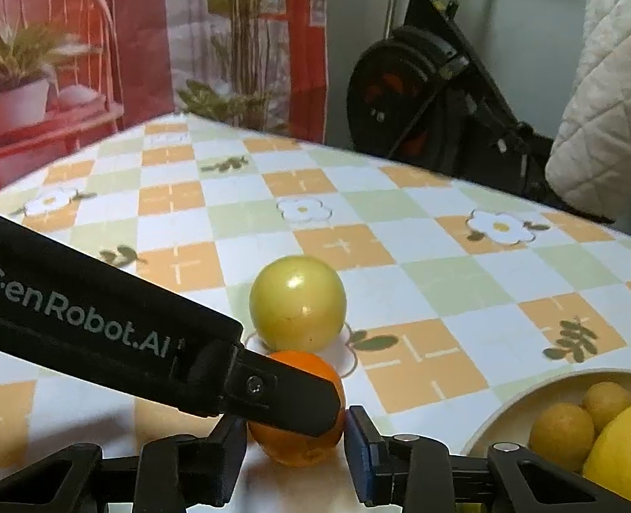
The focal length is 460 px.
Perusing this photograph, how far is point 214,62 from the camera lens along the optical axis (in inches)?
37.27

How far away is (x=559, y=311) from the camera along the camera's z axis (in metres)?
0.26

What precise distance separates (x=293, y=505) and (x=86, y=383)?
122mm

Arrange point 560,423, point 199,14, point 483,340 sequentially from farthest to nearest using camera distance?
point 199,14
point 483,340
point 560,423

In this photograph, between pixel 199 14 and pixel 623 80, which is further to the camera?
pixel 199 14

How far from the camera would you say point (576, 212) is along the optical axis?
70.6 cm

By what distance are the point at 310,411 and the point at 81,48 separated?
921mm

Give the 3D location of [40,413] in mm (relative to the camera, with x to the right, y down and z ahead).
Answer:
(-134, 73, 185)

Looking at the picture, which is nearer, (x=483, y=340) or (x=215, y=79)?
(x=483, y=340)

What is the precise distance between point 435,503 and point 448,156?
3.930 ft

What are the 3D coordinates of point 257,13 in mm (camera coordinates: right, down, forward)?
(-125, -557, 938)

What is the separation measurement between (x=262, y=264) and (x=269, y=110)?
2.845 ft

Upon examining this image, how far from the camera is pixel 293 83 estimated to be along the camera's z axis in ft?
3.53

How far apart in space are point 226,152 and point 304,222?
172 millimetres

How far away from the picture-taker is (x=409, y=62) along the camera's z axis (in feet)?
3.79

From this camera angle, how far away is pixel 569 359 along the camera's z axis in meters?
0.23

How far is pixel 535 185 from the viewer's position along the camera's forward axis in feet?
3.06

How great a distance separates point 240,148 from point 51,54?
1.917 feet

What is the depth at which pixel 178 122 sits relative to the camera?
57.3 centimetres

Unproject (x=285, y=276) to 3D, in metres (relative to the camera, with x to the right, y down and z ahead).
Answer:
(-0.014, 0.009, 0.212)

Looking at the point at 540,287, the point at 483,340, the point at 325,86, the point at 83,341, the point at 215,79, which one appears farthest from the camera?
the point at 325,86

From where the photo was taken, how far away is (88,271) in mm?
67
